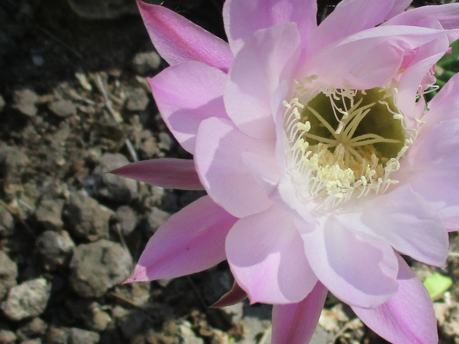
In this image, the depth of the flower center at 346,143 is roughly 19.1 cm.
The physical width of the flower center at 346,143 comes out to 2.9 cm.
